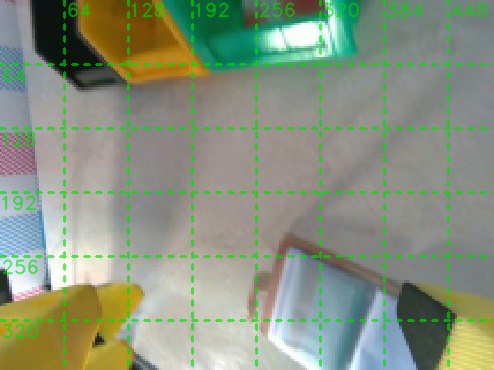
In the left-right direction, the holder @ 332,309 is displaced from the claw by 0.066 meters to the right.
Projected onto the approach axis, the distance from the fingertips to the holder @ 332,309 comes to 0.098 meters.
